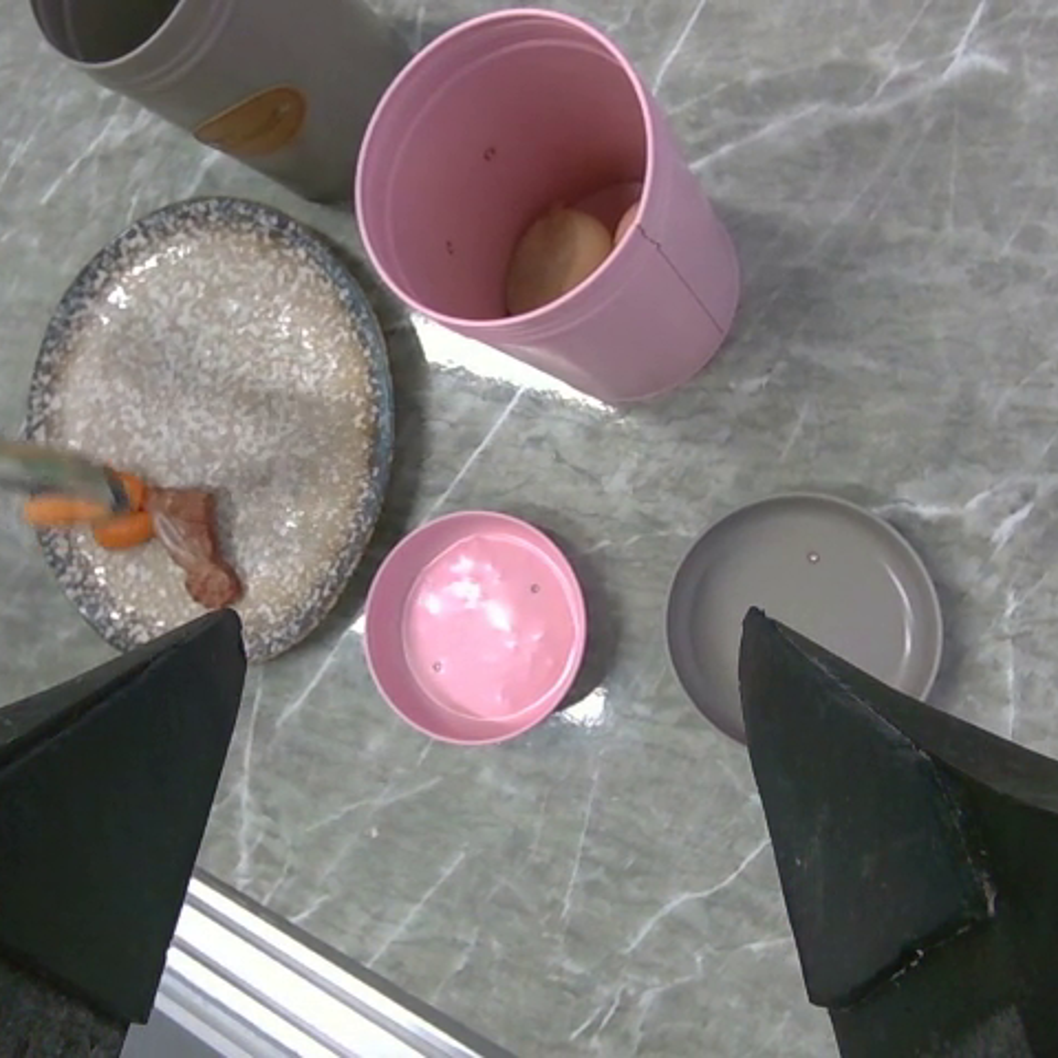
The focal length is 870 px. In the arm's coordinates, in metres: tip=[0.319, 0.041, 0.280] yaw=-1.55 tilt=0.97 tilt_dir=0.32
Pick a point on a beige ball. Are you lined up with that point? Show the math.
Beige ball: at (567, 243)
Going straight down, the gripper lands at: (743, 583)
Offset right in the picture ~ -0.070 m
Offset up in the picture ~ 0.151 m
Picture right, in the arm's axes = (cos(yaw), sin(yaw)) = (cos(-1.55), sin(-1.55)) = (0.021, -1.000)
Picture up, in the arm's axes = (-sin(yaw), cos(yaw)) = (1.000, 0.021)
Move = offset right * picture right + offset up * picture up = -0.070 * (0.021, -1.000) + 0.151 * (1.000, 0.021) = (0.150, 0.073) m
New position = tip + move = (0.319, 0.041) + (0.150, 0.073) = (0.469, 0.114) m
Distance to move = sqrt(0.150**2 + 0.073**2) = 0.167 m
Lined up (within 0.02 m)? 0.167 >= 0.02, so no
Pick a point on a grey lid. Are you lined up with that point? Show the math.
Grey lid: at (821, 563)
Going straight down, the gripper lands at: (743, 583)
Offset right in the picture ~ 0.033 m
Offset up in the picture ~ 0.009 m
Picture right, in the arm's axes = (cos(yaw), sin(yaw)) = (cos(-1.55), sin(-1.55)) = (0.021, -1.000)
Picture up, in the arm's axes = (-sin(yaw), cos(yaw)) = (1.000, 0.021)
Move = offset right * picture right + offset up * picture up = 0.033 * (0.021, -1.000) + 0.009 * (1.000, 0.021) = (0.010, -0.033) m
New position = tip + move = (0.319, 0.041) + (0.010, -0.033) = (0.329, 0.008) m
Distance to move = sqrt(0.010**2 + (-0.033)**2) = 0.034 m
Lined up (within 0.02 m)? 0.034 >= 0.02, so no
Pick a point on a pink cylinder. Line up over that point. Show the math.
Pink cylinder: at (516, 115)
Going straight down, the gripper lands at: (743, 583)
Offset right in the picture ~ -0.069 m
Offset up in the picture ~ 0.183 m
Picture right, in the arm's axes = (cos(yaw), sin(yaw)) = (cos(-1.55), sin(-1.55)) = (0.021, -1.000)
Picture up, in the arm's axes = (-sin(yaw), cos(yaw)) = (1.000, 0.021)
Move = offset right * picture right + offset up * picture up = -0.069 * (0.021, -1.000) + 0.183 * (1.000, 0.021) = (0.182, 0.073) m
New position = tip + move = (0.319, 0.041) + (0.182, 0.073) = (0.501, 0.114) m
Distance to move = sqrt(0.182**2 + 0.073**2) = 0.196 m
Already lined up (within 0.02 m)? 0.196 >= 0.02, so no
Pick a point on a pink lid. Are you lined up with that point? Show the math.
Pink lid: at (472, 640)
Going straight down, the gripper lands at: (743, 583)
Offset right in the picture ~ -0.134 m
Offset up in the picture ~ -0.030 m
Picture right, in the arm's axes = (cos(yaw), sin(yaw)) = (cos(-1.55), sin(-1.55)) = (0.021, -1.000)
Picture up, in the arm's axes = (-sin(yaw), cos(yaw)) = (1.000, 0.021)
Move = offset right * picture right + offset up * picture up = -0.134 * (0.021, -1.000) + (-0.030) * (1.000, 0.021) = (-0.033, 0.133) m
New position = tip + move = (0.319, 0.041) + (-0.033, 0.133) = (0.286, 0.174) m
Distance to move = sqrt((-0.033)**2 + 0.133**2) = 0.137 m
Lined up (within 0.02 m)? 0.137 >= 0.02, so no
